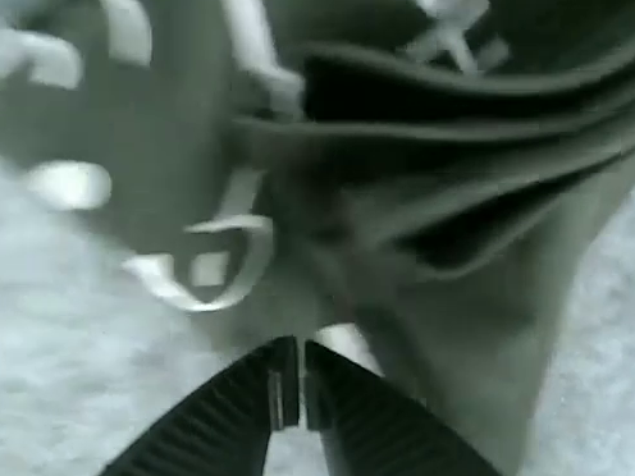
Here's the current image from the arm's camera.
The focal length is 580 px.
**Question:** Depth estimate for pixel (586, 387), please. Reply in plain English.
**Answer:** The estimated depth of pixel (586, 387) from the camera is 0.172 meters.

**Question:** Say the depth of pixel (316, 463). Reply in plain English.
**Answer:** In this image, the depth of pixel (316, 463) is roughly 0.183 meters.

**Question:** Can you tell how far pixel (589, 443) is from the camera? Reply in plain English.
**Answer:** Pixel (589, 443) lies at roughly 0.180 meters from the camera.

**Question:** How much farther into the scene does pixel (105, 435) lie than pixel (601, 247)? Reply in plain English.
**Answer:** Compared with pixel (601, 247), pixel (105, 435) is farther from the lens by 0.024 meters.

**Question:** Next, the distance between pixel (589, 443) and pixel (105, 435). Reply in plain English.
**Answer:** The distance of pixel (589, 443) from pixel (105, 435) is about 0.152 meters.

